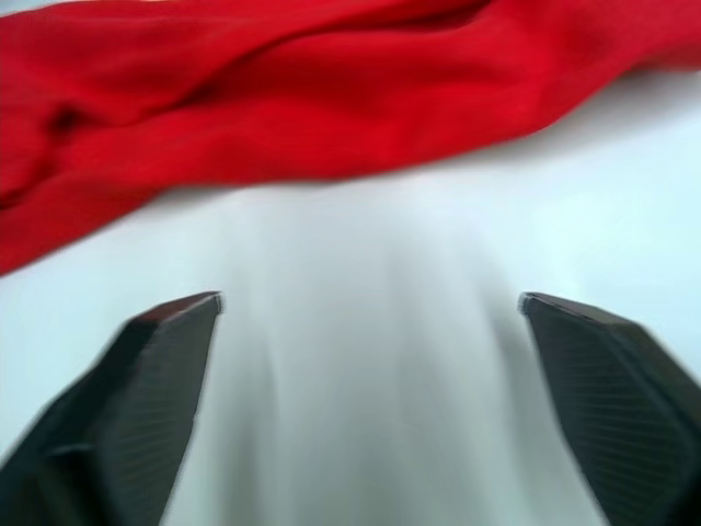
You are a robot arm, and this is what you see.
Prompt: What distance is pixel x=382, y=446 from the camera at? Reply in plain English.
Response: It's roughly 4.9 inches from the lens.

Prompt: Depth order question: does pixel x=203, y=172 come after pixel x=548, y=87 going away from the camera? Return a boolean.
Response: true

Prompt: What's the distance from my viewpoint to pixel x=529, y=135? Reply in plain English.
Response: Approximately 5.4 inches.

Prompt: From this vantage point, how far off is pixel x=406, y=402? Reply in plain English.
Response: That's 5.0 inches.

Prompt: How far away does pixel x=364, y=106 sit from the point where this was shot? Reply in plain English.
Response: About 6.2 inches.

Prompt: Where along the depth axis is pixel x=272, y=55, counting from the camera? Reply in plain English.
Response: About 6.3 inches from the camera.

